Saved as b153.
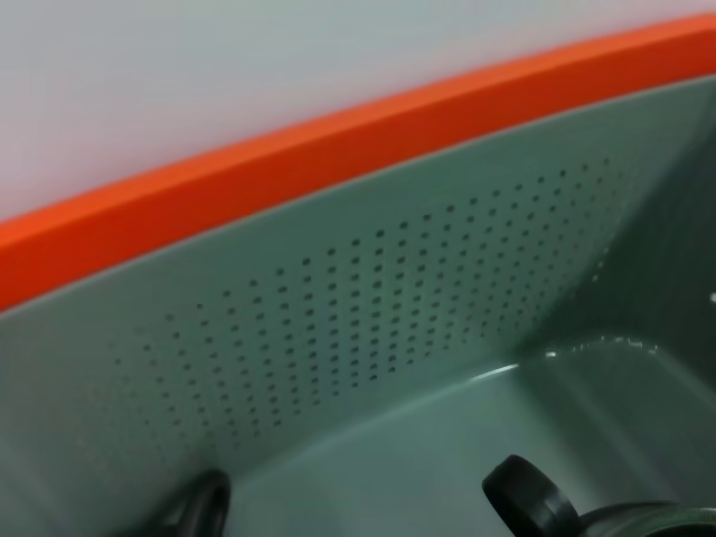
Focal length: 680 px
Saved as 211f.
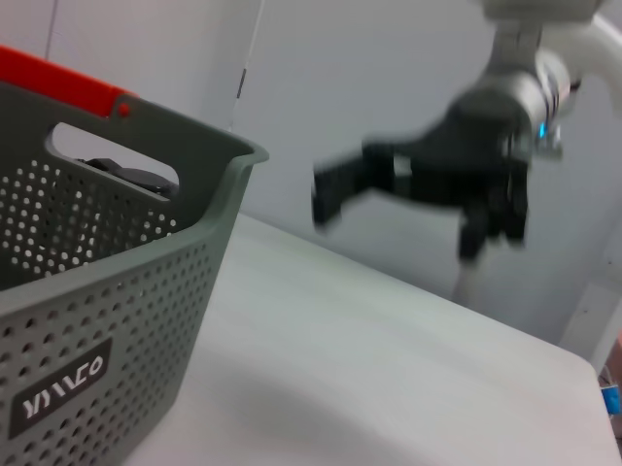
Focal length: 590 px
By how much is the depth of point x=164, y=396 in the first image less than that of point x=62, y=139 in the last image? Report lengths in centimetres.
34.2 cm
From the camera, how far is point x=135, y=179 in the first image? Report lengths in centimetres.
~19.1 cm
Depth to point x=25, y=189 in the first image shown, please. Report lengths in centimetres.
~20.3 cm
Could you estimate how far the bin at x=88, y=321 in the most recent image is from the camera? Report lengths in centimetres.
~24.5 cm
